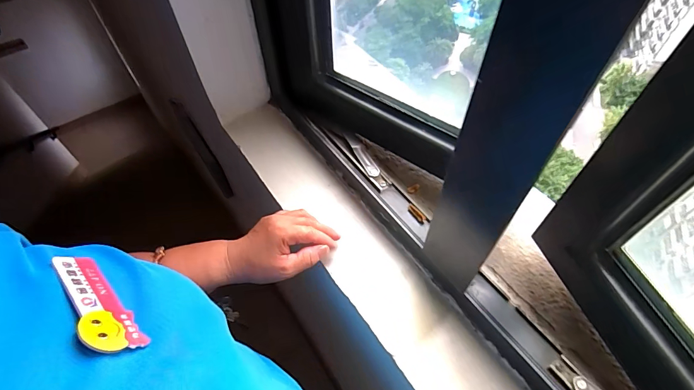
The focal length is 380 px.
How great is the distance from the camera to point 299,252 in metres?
0.445

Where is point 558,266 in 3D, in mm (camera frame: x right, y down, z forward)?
(251, 85, 451)

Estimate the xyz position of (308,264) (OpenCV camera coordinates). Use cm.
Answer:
(-4.6, 8.1, 44.3)

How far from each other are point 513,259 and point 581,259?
0.087m

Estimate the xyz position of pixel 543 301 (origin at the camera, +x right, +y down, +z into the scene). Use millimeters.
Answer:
(237, 129, 457)

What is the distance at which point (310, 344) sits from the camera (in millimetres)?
1109

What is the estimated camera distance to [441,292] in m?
0.465

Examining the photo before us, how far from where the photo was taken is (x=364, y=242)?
51.5 cm

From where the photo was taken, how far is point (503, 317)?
42.9 centimetres

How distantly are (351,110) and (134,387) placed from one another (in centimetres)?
46.0

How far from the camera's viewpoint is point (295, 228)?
1.459 feet

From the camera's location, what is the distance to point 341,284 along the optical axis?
0.480 m

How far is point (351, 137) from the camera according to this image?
0.604m

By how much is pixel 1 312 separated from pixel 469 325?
0.419 meters

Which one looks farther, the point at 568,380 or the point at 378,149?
the point at 378,149

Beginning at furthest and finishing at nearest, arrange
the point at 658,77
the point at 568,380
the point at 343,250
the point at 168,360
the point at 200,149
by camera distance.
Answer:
1. the point at 200,149
2. the point at 343,250
3. the point at 568,380
4. the point at 658,77
5. the point at 168,360

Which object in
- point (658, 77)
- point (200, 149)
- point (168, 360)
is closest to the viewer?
point (168, 360)

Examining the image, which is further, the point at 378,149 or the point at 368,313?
the point at 378,149

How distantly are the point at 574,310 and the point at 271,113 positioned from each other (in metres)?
0.536

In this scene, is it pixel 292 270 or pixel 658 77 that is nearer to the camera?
pixel 658 77

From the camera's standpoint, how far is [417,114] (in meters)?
0.521

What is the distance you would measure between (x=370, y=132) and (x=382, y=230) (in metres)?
0.159
